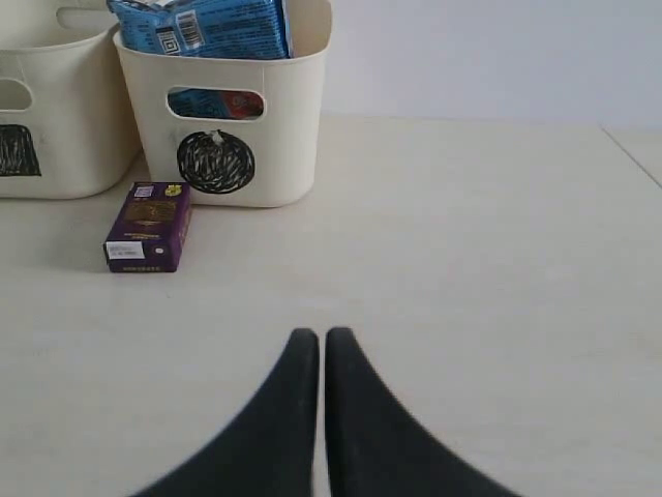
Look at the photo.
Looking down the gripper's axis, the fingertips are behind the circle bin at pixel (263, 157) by 13.0 inches.
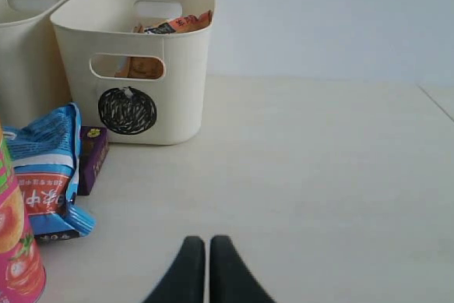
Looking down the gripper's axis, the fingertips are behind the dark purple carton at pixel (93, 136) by 12.3 inches.
